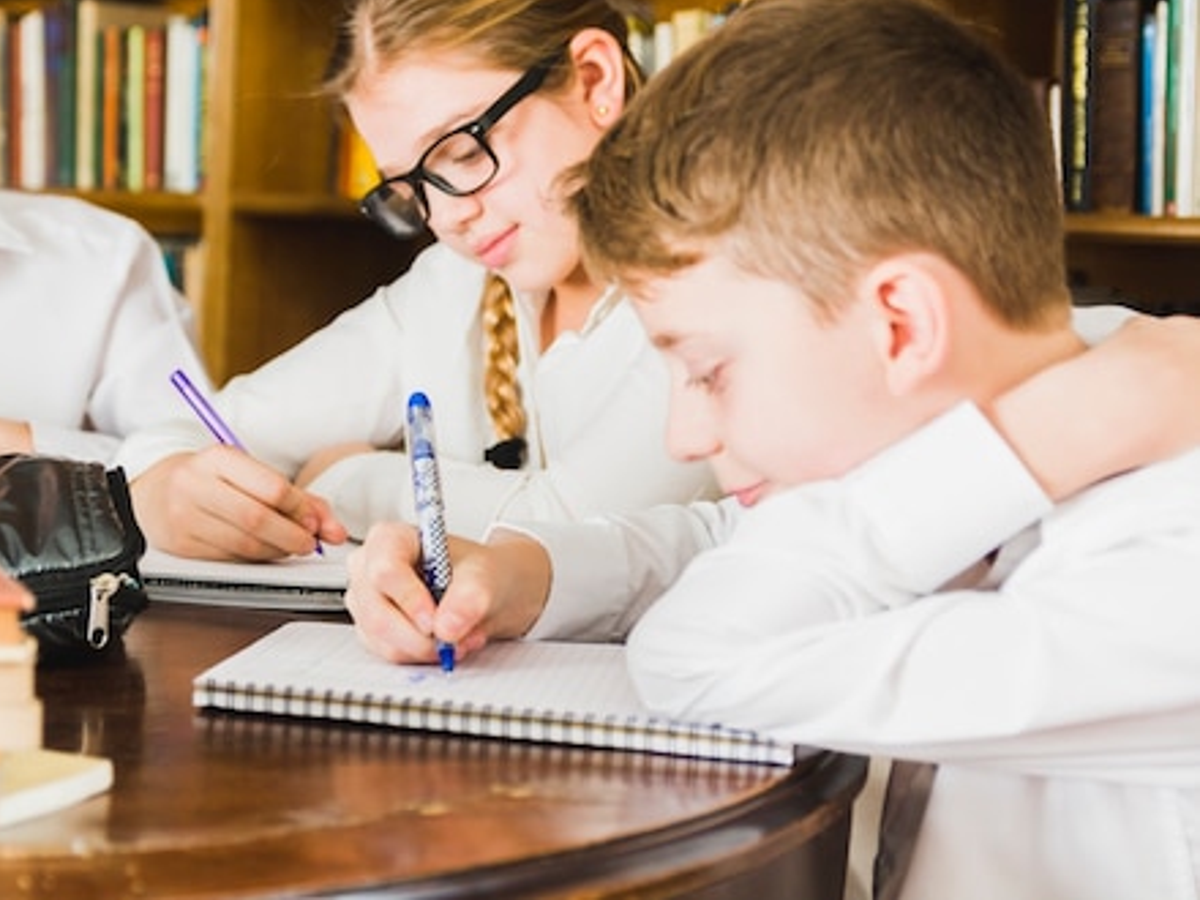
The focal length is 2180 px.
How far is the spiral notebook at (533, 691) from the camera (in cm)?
111.0
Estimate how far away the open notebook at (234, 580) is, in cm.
149.0
